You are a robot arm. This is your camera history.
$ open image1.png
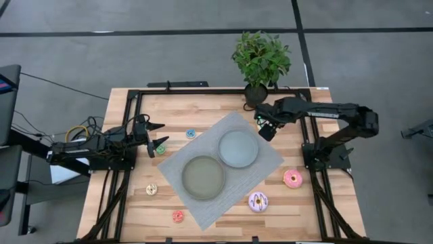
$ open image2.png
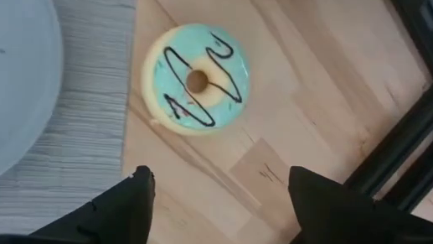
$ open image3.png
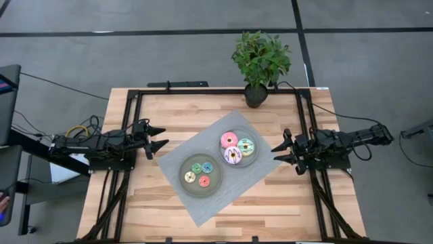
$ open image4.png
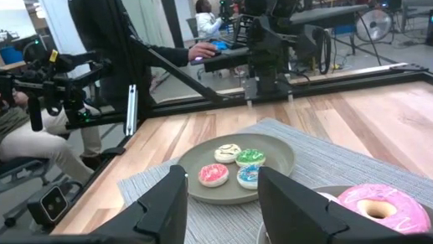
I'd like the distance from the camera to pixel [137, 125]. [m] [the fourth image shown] 0.765
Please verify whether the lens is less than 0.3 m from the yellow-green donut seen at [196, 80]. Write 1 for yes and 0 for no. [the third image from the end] 1
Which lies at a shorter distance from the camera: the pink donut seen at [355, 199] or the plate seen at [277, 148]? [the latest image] pink donut
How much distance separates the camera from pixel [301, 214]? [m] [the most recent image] 0.071
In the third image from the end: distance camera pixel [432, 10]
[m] 0.263
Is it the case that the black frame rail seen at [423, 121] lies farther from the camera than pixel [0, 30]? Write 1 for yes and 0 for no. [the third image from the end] 1
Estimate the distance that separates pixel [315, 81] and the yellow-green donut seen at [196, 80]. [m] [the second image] 0.120
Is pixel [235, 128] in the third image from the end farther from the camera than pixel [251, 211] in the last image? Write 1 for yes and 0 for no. 0
